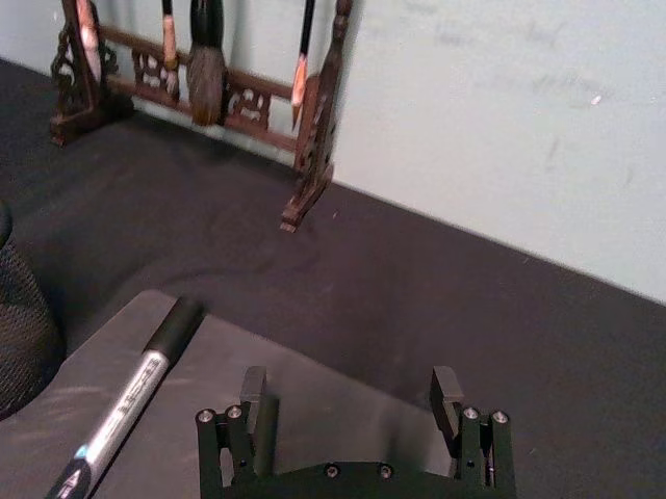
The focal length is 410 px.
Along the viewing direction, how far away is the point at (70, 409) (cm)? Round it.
22 centimetres.
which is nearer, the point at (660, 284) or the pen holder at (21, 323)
The pen holder at (21, 323).
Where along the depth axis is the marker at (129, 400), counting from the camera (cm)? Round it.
22 centimetres.
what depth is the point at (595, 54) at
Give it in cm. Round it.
29 centimetres.
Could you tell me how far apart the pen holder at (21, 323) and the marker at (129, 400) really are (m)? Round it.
0.07 metres.
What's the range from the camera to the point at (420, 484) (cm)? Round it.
11 centimetres.
